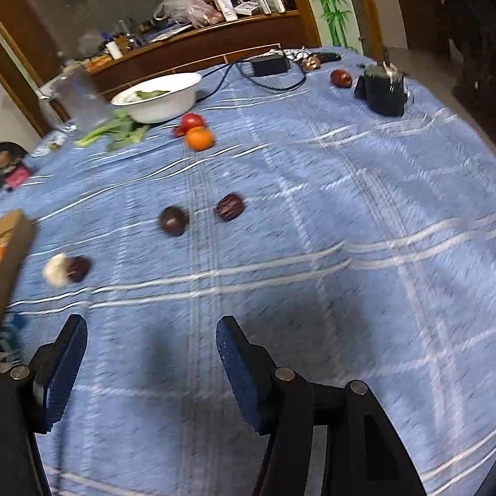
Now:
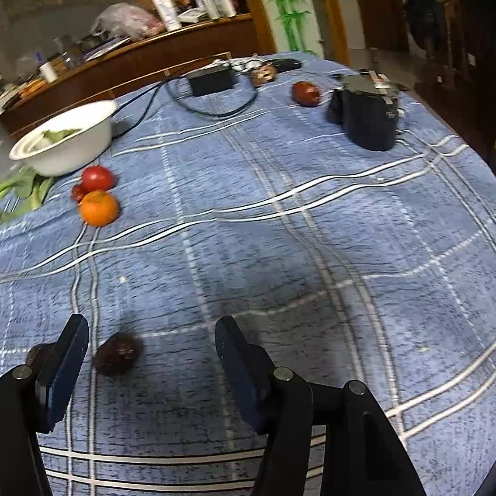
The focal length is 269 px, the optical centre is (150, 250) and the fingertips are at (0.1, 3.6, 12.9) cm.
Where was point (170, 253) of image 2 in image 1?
[256, 160]
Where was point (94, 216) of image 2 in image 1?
[198, 141]
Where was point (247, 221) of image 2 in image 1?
[303, 145]
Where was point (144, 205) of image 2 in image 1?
[232, 138]
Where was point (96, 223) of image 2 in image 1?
[198, 147]
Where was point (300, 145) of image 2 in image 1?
[335, 110]
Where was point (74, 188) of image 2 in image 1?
[175, 128]
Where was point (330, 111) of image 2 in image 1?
[357, 91]
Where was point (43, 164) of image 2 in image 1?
[144, 112]
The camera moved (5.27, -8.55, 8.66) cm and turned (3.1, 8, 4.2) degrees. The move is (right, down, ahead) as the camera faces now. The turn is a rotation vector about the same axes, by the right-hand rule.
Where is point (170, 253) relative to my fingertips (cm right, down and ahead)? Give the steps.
In image 1: (256, 160)
Lens distortion: too large to triangulate
Estimated depth ≈ 17.5 cm
Right of the camera = (x - centre x) * depth / focal length = (170 - 150) * 17.5 / 269 = 1.3 cm
Down from the camera = (y - centre y) * depth / focal length = (253 - 250) * 17.5 / 269 = 0.2 cm
From the fingertips = (right, down, depth) - fingertips = (1.3, 0.2, 17.5) - (0.1, 3.6, 12.9) = (1.2, -3.4, 4.6) cm
Is that point where the fingertips would close? no
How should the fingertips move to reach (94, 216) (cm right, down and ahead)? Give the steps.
In image 1: (198, 141)
Lens distortion: too large to triangulate
Estimated depth ≈ 21.6 cm
Right of the camera = (x - centre x) * depth / focal length = (94 - 150) * 21.6 / 269 = -4.5 cm
Down from the camera = (y - centre y) * depth / focal length = (216 - 250) * 21.6 / 269 = -2.7 cm
From the fingertips = (right, down, depth) - fingertips = (-4.5, -2.7, 21.6) - (0.1, 3.6, 12.9) = (-4.6, -6.3, 8.7) cm
Is that point where the fingertips would close? no
